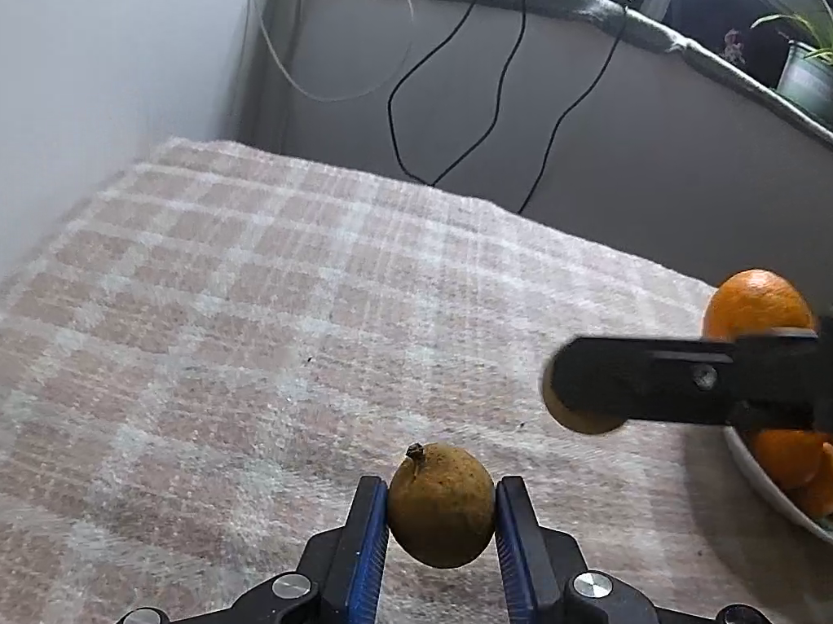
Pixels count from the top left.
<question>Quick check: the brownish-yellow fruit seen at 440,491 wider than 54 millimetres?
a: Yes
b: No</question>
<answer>b</answer>
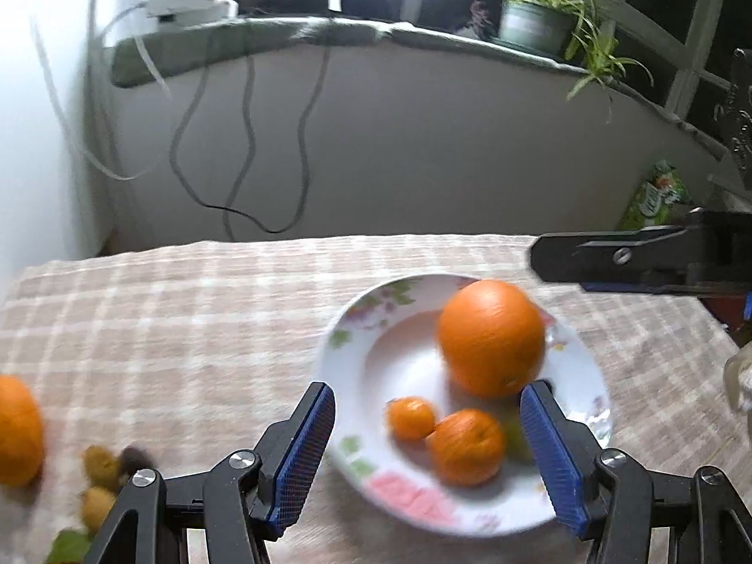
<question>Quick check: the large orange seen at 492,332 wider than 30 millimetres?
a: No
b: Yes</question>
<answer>b</answer>
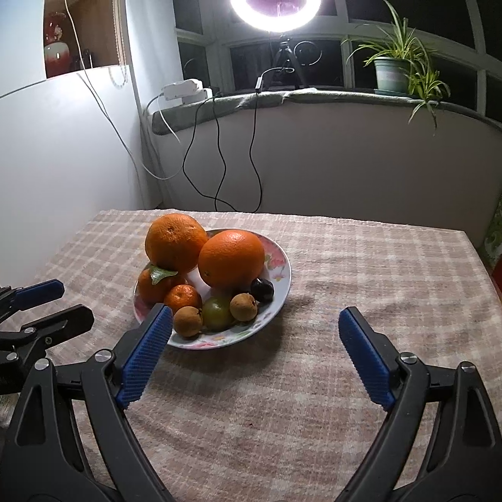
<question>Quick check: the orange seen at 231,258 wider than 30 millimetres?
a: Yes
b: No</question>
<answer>a</answer>
